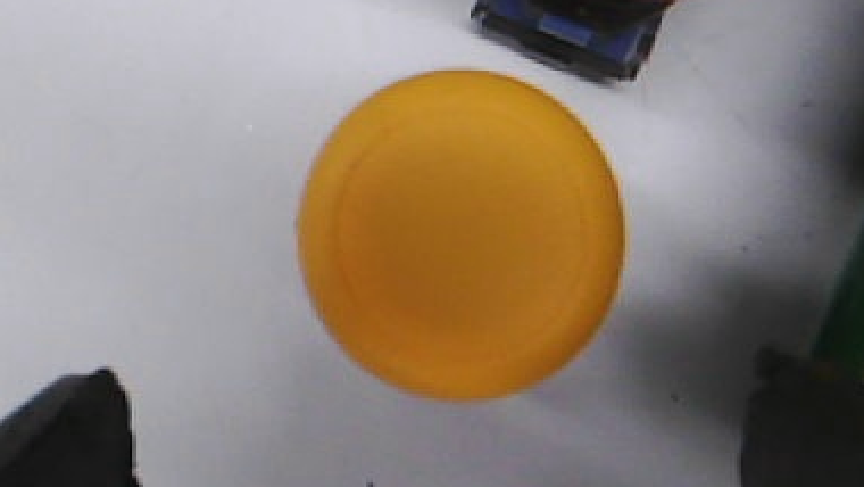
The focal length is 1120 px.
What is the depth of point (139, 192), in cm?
20.5
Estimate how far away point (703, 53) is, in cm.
20.8
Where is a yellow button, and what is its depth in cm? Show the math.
Location: (462, 244)
Edges: (460, 71), (460, 399)
Apparent size = 399 - 71 = 328 px
Actual size ≈ 3.8 cm
Depth = focal length × actual size / apparent size = 1120 × 3.8 / 328 = 13.0 cm
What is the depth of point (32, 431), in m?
0.095
